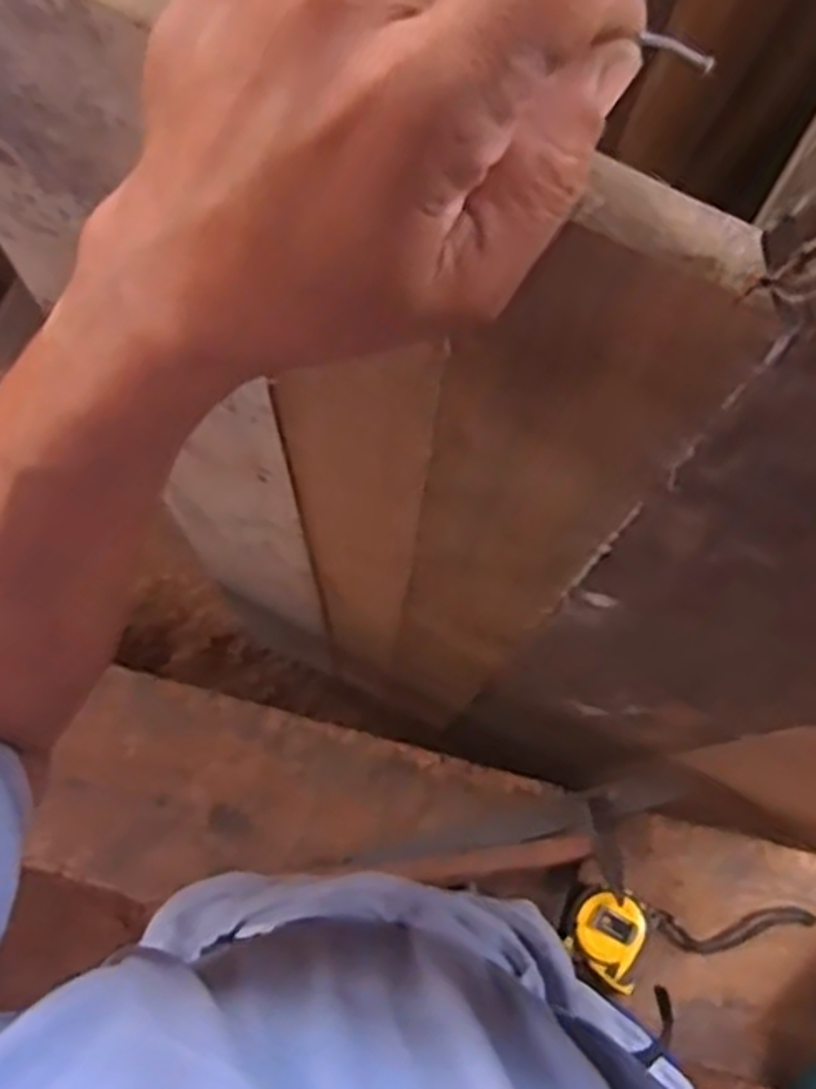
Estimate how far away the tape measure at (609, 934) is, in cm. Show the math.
Opposite edges: (607, 886), (607, 996)
Physical size ≈ 8.8 cm
Size in the image = 996 - 886 = 110 px
Focal length ≈ 1000 px
Distance = focal length · physical size / size in the image = 1000 · 8.8 / 110 = 80.0 cm
